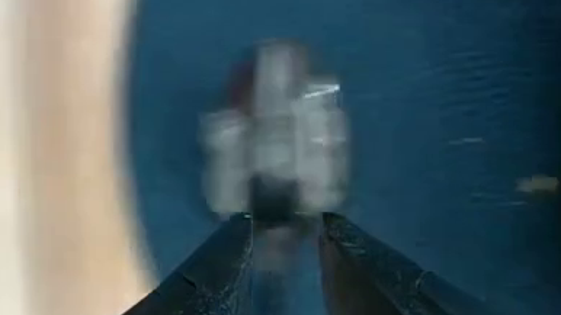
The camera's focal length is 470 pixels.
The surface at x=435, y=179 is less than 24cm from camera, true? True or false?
True.
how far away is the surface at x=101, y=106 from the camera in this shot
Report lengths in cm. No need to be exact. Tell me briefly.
Looks like 16cm.
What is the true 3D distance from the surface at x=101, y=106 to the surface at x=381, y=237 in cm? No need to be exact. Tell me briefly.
approx 11cm
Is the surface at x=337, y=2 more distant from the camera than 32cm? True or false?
False.
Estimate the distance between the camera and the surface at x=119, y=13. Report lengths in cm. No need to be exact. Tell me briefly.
Maybe 17cm.
